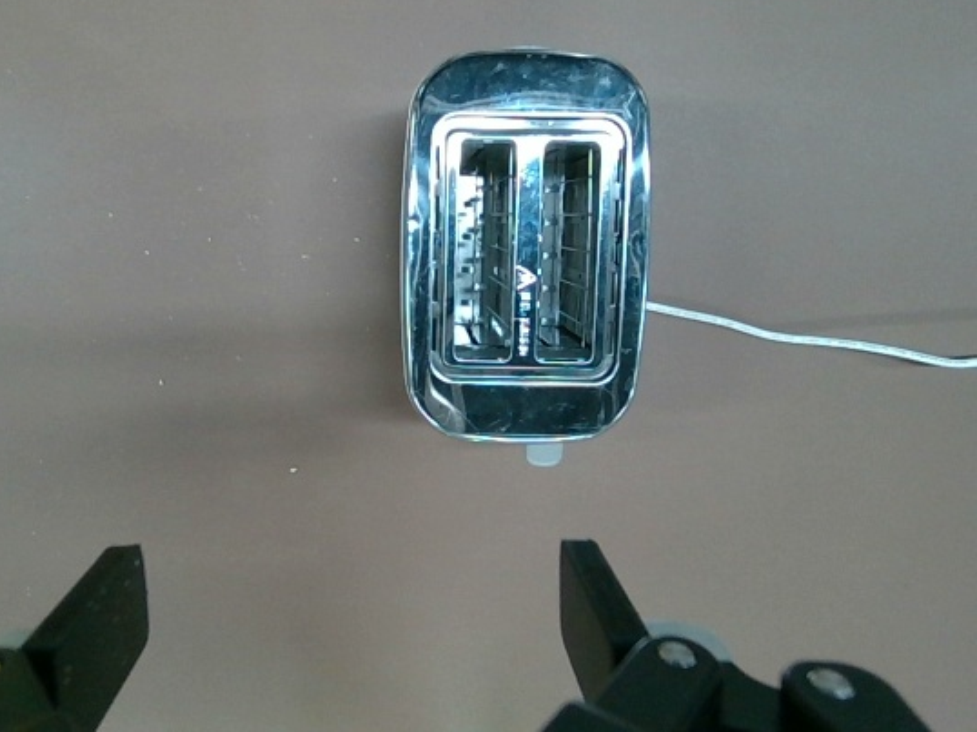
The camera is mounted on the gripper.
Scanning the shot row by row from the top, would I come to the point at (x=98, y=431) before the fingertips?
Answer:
yes
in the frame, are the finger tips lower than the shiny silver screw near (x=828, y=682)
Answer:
no
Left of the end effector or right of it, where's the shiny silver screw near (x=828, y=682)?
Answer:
right
